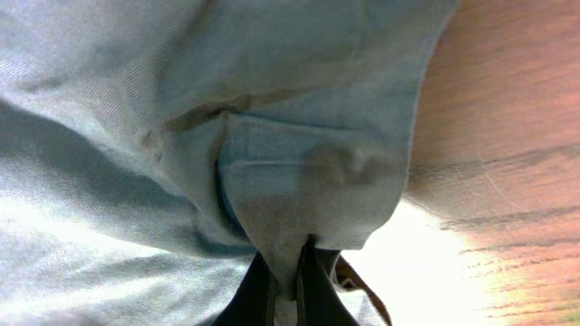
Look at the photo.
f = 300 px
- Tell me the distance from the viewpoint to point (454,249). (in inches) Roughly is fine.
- 3 inches
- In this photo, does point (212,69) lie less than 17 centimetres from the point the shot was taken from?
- Yep
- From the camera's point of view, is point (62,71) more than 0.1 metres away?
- Nope
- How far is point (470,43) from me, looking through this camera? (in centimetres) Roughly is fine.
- 7 centimetres
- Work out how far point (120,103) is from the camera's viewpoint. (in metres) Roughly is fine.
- 0.08 metres
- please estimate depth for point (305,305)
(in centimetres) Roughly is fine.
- 6 centimetres
